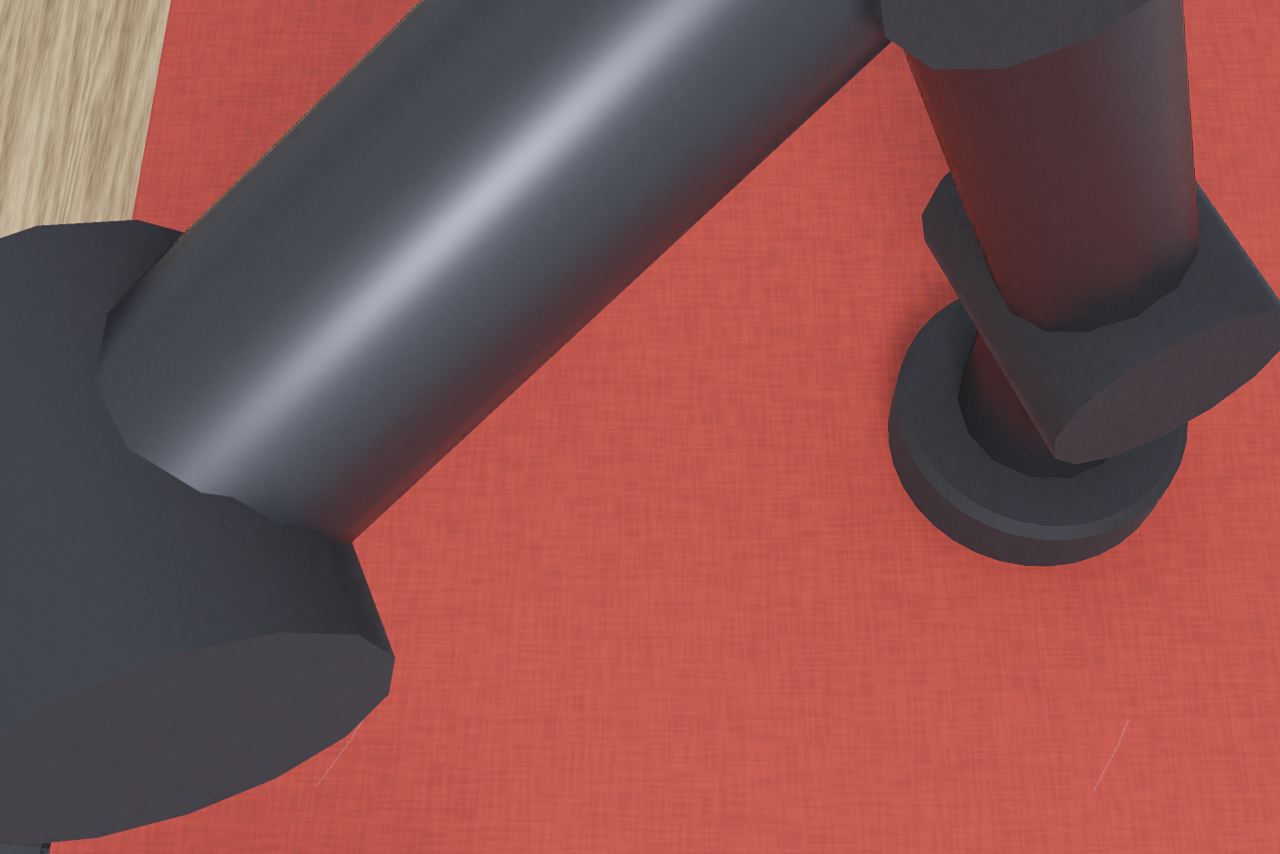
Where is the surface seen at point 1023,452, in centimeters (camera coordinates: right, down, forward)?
(14.0, 0.9, 59.1)

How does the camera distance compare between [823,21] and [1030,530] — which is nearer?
[823,21]

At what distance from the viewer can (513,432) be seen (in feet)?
2.148

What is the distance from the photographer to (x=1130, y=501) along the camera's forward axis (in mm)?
599

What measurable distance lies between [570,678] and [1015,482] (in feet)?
0.598

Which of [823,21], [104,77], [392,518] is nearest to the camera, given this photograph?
[823,21]

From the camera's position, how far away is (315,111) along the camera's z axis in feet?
0.954

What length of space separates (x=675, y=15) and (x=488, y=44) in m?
0.032

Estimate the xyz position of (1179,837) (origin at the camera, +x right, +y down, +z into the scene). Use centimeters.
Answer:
(19.3, 14.7, 57.9)

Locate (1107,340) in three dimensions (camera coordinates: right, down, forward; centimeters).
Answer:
(14.1, -2.6, 48.8)

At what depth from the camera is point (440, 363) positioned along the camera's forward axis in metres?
0.286

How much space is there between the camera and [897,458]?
63.2cm

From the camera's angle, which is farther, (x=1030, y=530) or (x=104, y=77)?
(x=104, y=77)

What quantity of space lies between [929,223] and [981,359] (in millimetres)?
60

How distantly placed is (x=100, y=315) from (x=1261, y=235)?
0.538 m

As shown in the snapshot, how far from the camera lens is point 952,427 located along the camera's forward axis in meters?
0.613

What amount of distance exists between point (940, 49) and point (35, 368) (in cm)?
17.3

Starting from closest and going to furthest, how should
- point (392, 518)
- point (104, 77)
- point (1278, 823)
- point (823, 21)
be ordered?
point (823, 21) → point (1278, 823) → point (392, 518) → point (104, 77)

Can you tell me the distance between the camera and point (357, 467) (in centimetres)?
29.3

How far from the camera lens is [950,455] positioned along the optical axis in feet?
1.995

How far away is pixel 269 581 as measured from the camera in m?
0.282

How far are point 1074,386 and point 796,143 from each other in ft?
0.833

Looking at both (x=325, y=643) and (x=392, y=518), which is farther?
(x=392, y=518)
